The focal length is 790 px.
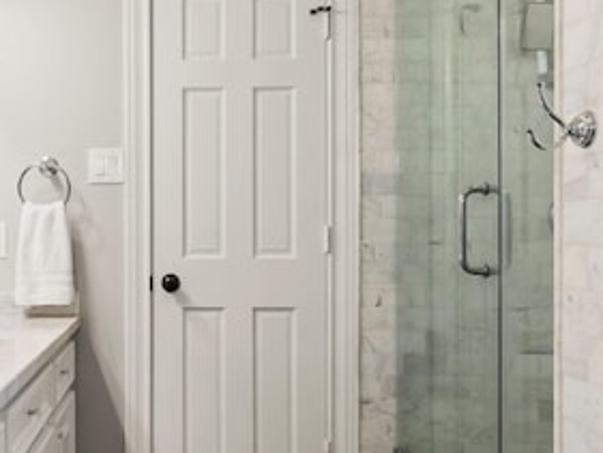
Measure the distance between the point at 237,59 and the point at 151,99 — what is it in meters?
0.32

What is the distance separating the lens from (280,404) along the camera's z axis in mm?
2727

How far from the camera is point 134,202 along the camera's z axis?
2.64 metres

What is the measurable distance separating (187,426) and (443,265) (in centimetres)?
102

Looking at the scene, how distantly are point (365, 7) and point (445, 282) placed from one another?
1.01 meters

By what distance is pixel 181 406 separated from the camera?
8.76 feet

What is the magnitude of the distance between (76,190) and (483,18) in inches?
54.3

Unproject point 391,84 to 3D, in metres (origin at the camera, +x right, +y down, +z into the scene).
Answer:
(0.29, -0.48, 2.79)

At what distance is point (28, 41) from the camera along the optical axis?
261 centimetres

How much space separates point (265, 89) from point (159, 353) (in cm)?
97

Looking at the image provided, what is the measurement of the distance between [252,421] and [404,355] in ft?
1.82

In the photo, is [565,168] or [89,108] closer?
[565,168]

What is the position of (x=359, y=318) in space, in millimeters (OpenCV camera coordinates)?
(185, 313, 2748)

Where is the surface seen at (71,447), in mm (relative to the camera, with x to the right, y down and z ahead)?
(-732, 710, 2432)

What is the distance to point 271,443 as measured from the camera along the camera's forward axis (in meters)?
2.72

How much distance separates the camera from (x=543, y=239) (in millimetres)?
1742

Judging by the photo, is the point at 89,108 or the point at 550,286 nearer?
the point at 550,286

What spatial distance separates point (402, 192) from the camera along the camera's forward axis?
2.74 meters

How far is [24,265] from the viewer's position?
2481mm

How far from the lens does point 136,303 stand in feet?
8.66

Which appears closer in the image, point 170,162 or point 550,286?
point 550,286
